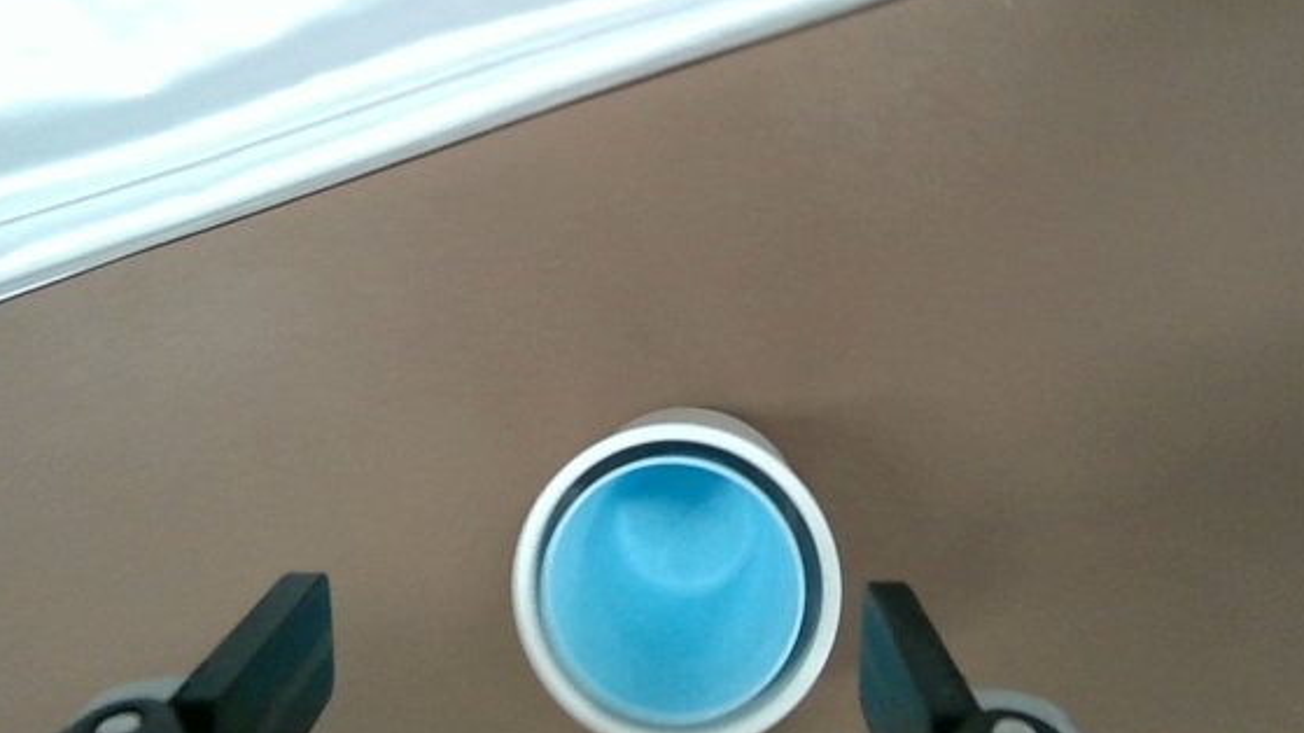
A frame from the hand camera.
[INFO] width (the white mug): 95 millimetres
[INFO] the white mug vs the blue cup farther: The blue cup
